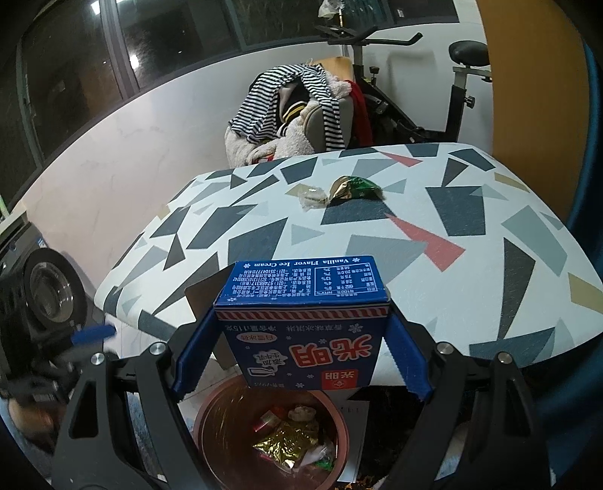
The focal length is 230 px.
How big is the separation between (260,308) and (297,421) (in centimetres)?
48.6

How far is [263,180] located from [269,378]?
524 mm

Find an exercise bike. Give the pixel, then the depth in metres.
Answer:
(463, 75), 0.557 metres

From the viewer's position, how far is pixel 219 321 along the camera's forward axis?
0.11m

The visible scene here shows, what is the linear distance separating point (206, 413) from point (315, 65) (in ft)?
4.09

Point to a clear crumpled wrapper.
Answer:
(311, 196)

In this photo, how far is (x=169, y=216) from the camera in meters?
0.58

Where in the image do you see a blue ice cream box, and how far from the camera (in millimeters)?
(301, 324), 105 millimeters

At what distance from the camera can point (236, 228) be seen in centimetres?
42.7

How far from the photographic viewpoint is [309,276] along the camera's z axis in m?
0.12

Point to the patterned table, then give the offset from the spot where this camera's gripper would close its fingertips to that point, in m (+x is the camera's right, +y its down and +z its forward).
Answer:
(471, 264), offset (0.202, -0.010, 0.094)

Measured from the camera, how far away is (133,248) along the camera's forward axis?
0.51 meters

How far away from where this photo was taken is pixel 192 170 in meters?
1.14

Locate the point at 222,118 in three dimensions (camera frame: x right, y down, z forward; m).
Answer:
(-0.435, -0.677, 1.090)

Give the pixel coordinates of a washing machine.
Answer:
(45,286)

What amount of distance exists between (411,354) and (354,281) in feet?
0.15

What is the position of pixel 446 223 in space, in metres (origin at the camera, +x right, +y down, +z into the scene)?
(0.208, -0.027, 0.287)

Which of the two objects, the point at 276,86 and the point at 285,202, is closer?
the point at 285,202

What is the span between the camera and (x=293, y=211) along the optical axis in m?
0.42

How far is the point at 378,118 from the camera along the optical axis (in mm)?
1042

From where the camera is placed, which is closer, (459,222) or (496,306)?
(496,306)

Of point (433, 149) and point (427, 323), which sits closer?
point (427, 323)
